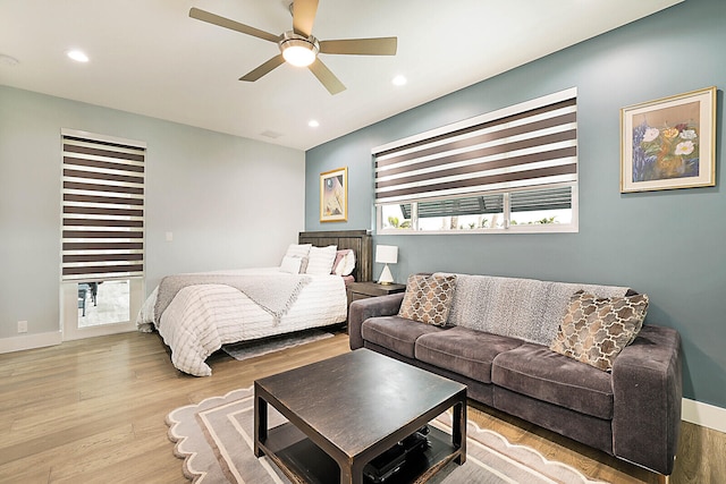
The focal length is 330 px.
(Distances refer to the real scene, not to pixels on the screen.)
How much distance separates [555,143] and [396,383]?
2.47 m

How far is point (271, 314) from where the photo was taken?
3.64 m

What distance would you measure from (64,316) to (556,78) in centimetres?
584

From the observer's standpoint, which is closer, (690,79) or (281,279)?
(690,79)

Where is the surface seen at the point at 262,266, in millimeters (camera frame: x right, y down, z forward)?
(-1664, 414, 5551)

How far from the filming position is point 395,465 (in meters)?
1.52

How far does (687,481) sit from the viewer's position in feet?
5.48

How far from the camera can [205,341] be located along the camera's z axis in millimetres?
3102

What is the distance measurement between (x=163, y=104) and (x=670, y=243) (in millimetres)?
5134

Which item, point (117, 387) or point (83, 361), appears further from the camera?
point (83, 361)

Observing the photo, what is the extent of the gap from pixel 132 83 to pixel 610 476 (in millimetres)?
4966

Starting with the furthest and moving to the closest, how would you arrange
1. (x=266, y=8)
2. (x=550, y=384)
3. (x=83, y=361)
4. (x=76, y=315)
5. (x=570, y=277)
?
(x=76, y=315)
(x=83, y=361)
(x=570, y=277)
(x=266, y=8)
(x=550, y=384)

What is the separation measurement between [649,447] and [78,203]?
220 inches

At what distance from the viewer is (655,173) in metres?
2.38

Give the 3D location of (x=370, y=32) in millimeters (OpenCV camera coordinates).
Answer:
(57, -1632, 2604)

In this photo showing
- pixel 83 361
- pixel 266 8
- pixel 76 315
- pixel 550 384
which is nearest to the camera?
pixel 550 384

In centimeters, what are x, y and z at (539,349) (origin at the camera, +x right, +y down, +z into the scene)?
(123, 75, 234)

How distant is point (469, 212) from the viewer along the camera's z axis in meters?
3.68

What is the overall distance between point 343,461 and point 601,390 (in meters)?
1.46

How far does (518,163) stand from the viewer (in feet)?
10.3

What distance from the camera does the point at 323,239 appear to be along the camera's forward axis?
5.40 meters

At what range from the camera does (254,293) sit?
3559 millimetres

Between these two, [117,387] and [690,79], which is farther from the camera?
[117,387]
